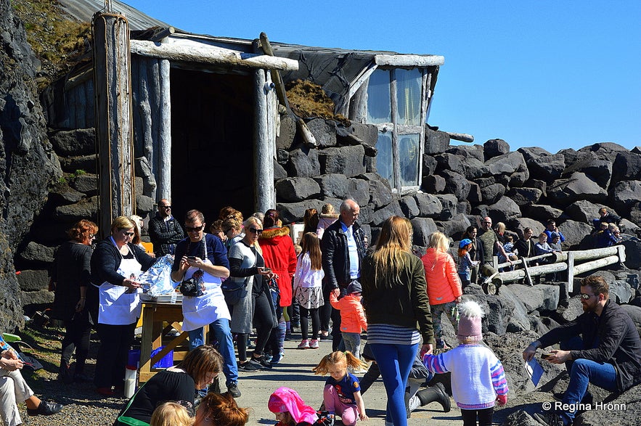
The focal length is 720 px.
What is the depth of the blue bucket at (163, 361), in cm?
730.5
